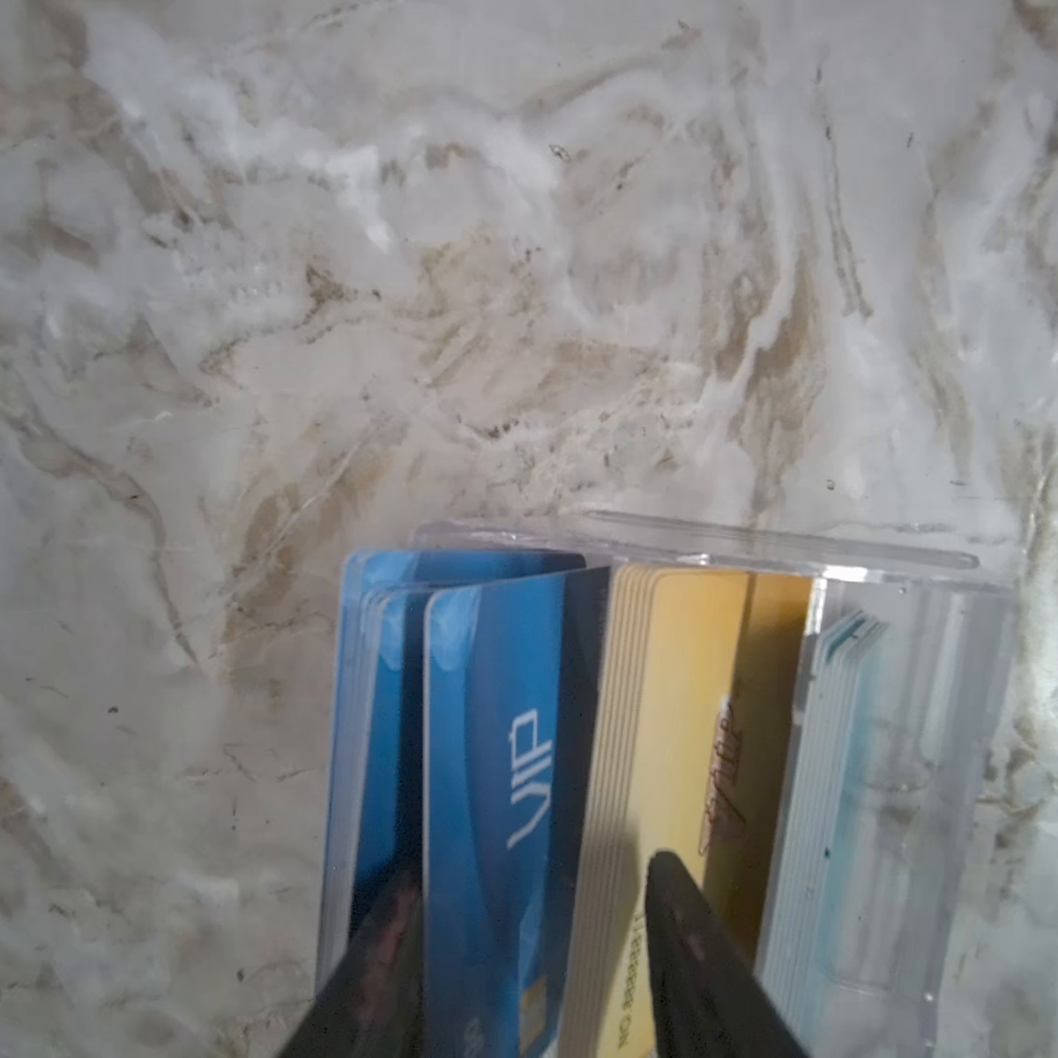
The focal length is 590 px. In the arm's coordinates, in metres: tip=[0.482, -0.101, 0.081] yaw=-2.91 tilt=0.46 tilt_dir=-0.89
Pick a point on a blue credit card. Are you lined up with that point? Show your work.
Blue credit card: at (510, 637)
Spot straight below the gripper: (544, 869)
Gap right in the image ~ -0.004 m
Gap up in the image ~ 0.038 m
Image right, in the arm's axes = (cos(yaw), sin(yaw)) = (cos(-2.91), sin(-2.91)) = (-0.973, -0.230)
Image up, in the arm's axes = (-sin(yaw), cos(yaw)) = (0.230, -0.973)
Move = gap right * image right + gap up * image up = -0.004 * (-0.973, -0.230) + 0.038 * (0.230, -0.973) = (0.013, -0.036) m
Goal = tip + move = (0.482, -0.101) + (0.013, -0.036) = (0.495, -0.137) m
Distance to move = sqrt(0.013**2 + (-0.036)**2) = 0.038 m
Lined up (within 0.02 m)? 0.038 >= 0.02, so no
